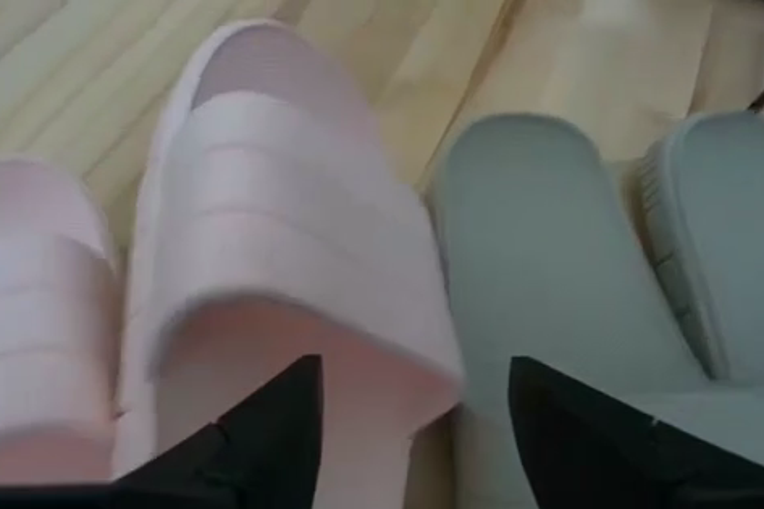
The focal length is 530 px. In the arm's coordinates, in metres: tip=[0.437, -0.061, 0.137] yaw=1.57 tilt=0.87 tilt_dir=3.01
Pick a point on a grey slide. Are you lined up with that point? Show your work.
Grey slide: at (528, 277)
Spot straight below the gripper: (375, 449)
Offset right in the image: about 0.062 m
Offset up in the image: about 0.071 m
Image right, in the arm's axes = (cos(yaw), sin(yaw)) = (cos(1.57), sin(1.57)) = (0.001, 1.000)
Image up, in the arm's axes = (-sin(yaw), cos(yaw)) = (-1.000, 0.001)
Move = offset right * image right + offset up * image up = 0.062 * (0.001, 1.000) + 0.071 * (-1.000, 0.001) = (-0.071, 0.062) m
Goal = tip + move = (0.437, -0.061) + (-0.071, 0.062) = (0.366, 0.001) m
Distance to move = sqrt((-0.071)^2 + 0.062^2) = 0.094 m
Lined up (within 0.02 m)? 0.094 >= 0.02, so no
